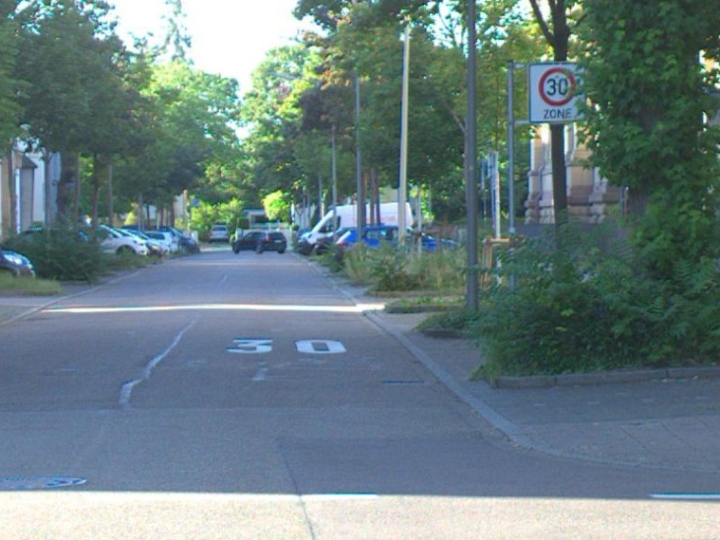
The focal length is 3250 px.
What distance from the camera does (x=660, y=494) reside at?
1794cm

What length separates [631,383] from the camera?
29.4m

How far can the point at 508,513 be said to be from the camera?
660 inches

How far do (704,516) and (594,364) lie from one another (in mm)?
12997

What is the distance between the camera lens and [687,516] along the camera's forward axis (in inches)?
652

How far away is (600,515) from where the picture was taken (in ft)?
54.2

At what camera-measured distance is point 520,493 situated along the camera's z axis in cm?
1818

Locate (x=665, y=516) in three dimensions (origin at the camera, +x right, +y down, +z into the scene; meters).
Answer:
(1.56, 1.25, 16.57)

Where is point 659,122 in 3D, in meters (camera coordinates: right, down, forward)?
(2.83, -1.37, 30.66)

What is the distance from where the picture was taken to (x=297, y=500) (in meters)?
17.6

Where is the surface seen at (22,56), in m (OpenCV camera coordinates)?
(-7.66, -4.82, 73.99)

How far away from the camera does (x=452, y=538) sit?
15499mm

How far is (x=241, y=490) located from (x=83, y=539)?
10.4ft

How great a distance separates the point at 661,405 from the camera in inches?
1034
